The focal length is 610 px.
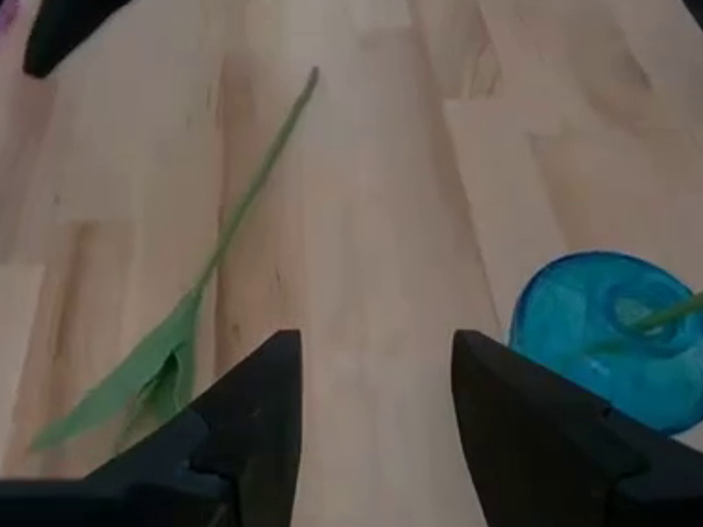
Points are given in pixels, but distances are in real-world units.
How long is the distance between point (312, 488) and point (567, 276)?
0.14m

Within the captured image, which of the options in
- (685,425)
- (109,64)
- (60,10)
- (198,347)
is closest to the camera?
(685,425)

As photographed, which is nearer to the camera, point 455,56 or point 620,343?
point 620,343

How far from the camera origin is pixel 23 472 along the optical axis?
25.9 centimetres

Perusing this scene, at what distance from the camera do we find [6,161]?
359 millimetres

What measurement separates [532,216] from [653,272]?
0.433ft

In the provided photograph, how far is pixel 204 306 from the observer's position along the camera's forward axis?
1.004ft

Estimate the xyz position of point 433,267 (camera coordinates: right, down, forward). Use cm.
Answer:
(4.3, 0.2, 32.0)

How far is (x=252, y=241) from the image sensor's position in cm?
32.8

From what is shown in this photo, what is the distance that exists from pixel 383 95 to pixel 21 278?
242mm

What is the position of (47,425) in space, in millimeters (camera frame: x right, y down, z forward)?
(-139, 74, 270)

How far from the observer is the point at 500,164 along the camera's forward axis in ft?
1.18

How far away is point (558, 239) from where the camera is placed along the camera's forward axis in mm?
331

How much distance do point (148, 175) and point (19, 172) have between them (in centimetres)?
8.0

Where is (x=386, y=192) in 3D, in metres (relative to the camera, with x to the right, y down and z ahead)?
(0.020, -0.041, 0.348)

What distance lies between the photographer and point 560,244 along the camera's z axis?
32.8cm

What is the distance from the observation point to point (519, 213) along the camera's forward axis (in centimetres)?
34.0

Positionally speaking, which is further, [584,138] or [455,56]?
[455,56]

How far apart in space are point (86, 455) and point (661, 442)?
0.841ft

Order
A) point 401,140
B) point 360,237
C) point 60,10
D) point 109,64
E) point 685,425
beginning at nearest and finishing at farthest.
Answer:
1. point 685,425
2. point 60,10
3. point 360,237
4. point 401,140
5. point 109,64

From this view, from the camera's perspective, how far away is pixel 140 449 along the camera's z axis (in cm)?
6.3

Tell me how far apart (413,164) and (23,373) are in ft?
0.78

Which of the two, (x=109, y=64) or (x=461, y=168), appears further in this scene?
(x=109, y=64)
